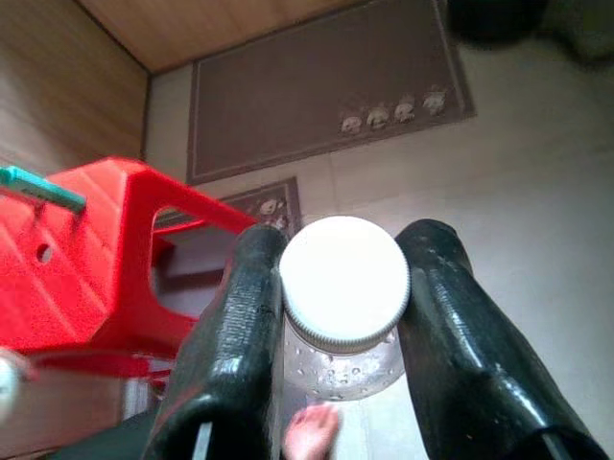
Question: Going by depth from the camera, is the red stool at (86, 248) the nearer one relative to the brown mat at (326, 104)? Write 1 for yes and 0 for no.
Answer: 1

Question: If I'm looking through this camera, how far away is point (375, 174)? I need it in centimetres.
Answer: Point (375, 174) sits about 89.0 cm away.

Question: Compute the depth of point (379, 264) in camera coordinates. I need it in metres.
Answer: Maybe 0.079 m.

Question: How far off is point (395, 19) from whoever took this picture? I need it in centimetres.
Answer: Approximately 101.0 cm.

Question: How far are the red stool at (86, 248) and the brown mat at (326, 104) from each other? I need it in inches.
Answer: 26.6 in or so.

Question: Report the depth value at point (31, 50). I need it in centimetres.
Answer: It's roughly 90.8 cm from the lens.

